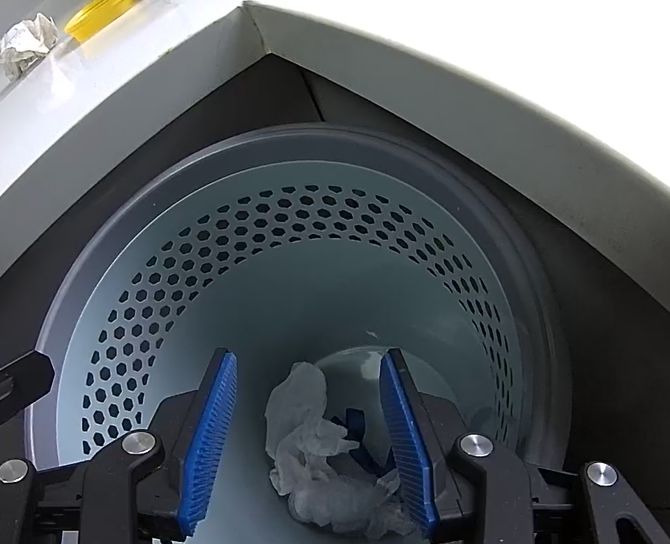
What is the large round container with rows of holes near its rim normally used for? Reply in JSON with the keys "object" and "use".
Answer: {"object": "perforated bin", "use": "holding trash"}
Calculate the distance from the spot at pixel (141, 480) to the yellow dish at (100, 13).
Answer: Approximately 365 mm
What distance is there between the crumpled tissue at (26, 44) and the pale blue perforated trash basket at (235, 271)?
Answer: Approximately 314 mm
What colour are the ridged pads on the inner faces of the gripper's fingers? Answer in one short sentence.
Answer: The ridged pads are blue.
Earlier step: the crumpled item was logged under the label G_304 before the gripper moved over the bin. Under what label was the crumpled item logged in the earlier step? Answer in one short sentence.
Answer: It was logged under the label G_304.
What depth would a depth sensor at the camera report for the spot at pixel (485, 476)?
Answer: Approximately 69 mm
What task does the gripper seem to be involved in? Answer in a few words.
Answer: Putting trash in a bin
